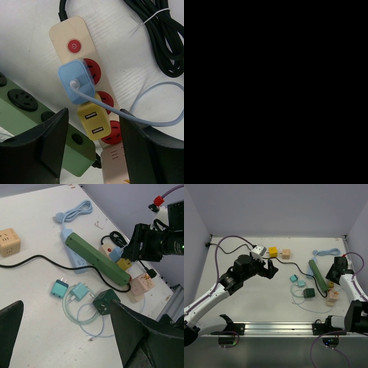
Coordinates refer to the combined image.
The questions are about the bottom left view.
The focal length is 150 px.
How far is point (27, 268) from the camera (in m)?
0.461
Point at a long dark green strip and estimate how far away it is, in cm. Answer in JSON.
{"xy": [97, 258], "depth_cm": 48.6}
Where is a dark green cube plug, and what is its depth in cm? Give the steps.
Pixel: (106, 302)
Edges: (97, 311), (115, 292)
Apparent size = sqrt((115 - 97)^2 + (311 - 292)^2) = 26 px
Actual size ≈ 7.8 cm
Distance = focal length * actual size / apparent size = 150 * 7.8 / 26 = 45.0 cm
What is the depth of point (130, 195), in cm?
64.5
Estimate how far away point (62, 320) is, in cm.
43.2
